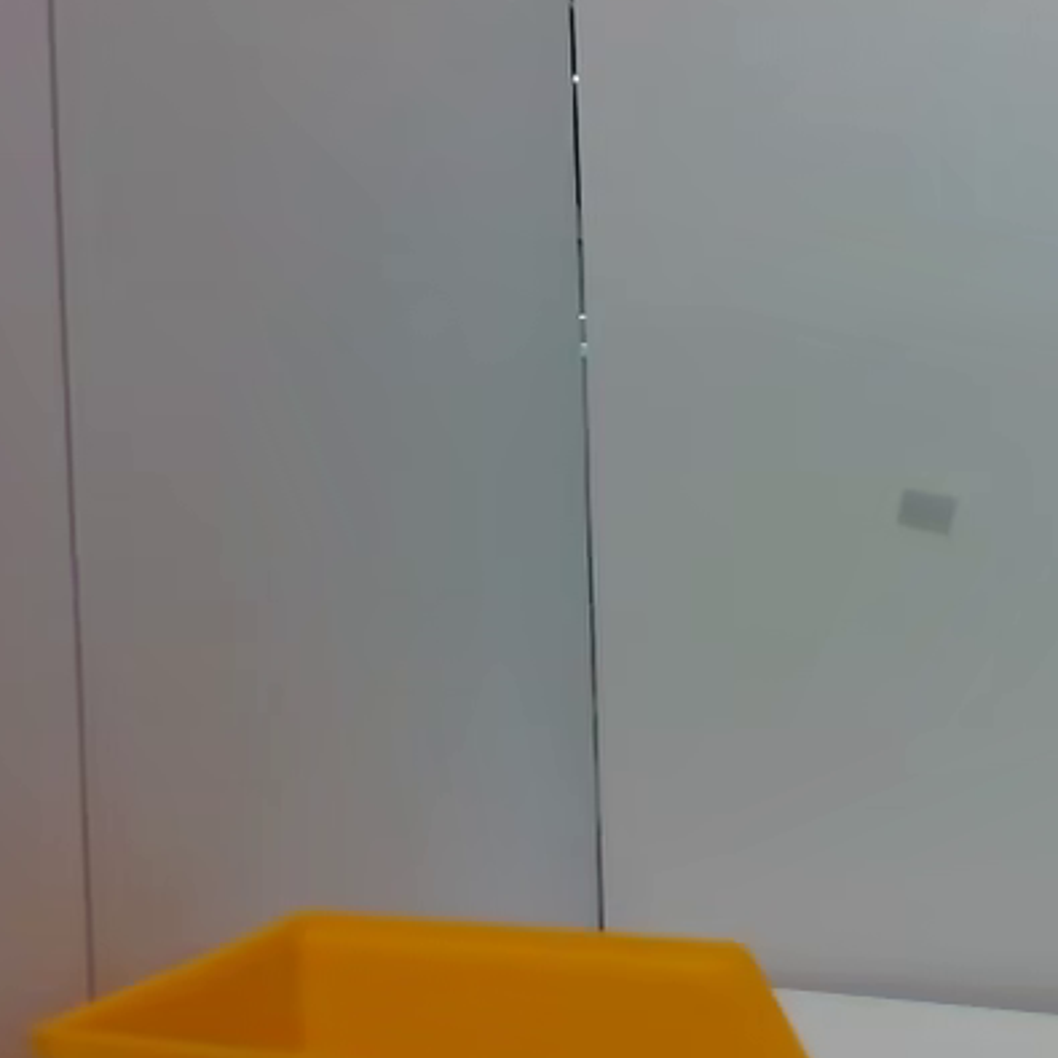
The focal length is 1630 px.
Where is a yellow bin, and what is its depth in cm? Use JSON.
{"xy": [440, 1035], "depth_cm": 59.3}
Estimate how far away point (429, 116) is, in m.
0.789
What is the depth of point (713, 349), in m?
0.907
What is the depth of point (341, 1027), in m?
0.606
